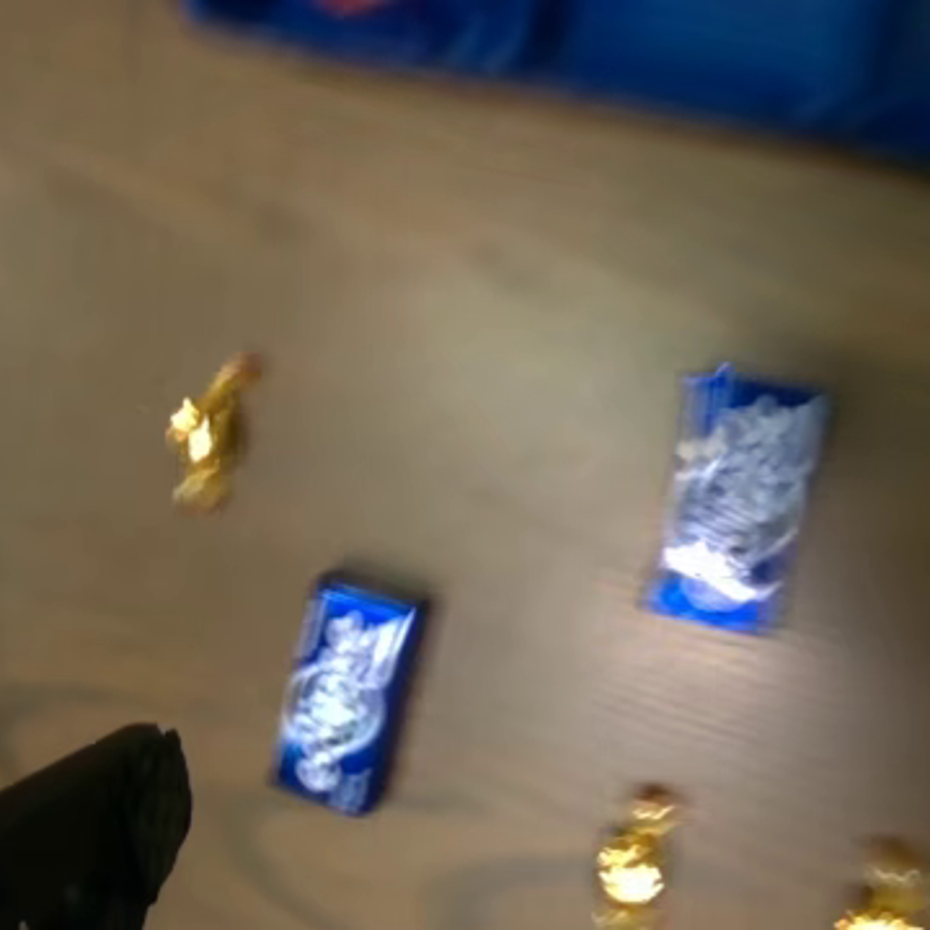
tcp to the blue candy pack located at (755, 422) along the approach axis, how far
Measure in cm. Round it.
16 centimetres.

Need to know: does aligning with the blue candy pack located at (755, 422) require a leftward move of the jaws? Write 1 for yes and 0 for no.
0

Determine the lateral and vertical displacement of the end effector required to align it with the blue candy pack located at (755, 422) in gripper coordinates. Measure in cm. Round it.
Right: 5 centimetres / down: 3 centimetres.

